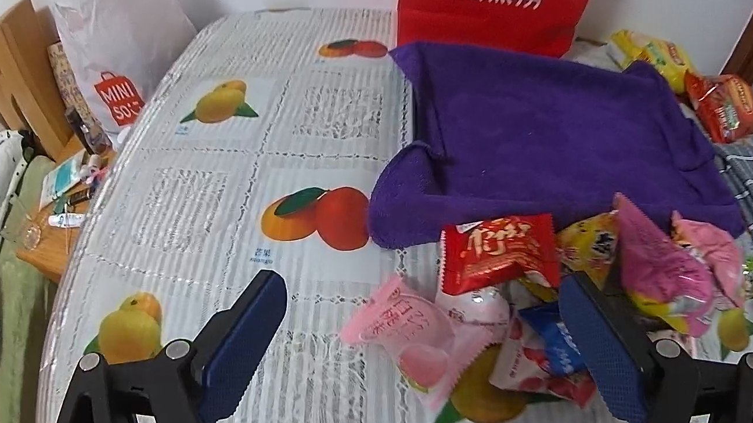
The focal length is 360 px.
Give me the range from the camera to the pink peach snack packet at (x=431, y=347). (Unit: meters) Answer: about 0.176 meters
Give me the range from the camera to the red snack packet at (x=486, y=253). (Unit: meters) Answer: about 0.206 meters
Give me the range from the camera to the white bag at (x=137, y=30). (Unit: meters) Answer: about 0.320 meters
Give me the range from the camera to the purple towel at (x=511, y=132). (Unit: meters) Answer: about 0.327 meters
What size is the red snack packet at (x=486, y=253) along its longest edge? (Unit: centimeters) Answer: about 7.2 centimeters
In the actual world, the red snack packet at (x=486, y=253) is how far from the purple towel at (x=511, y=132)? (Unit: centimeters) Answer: about 15.5 centimeters
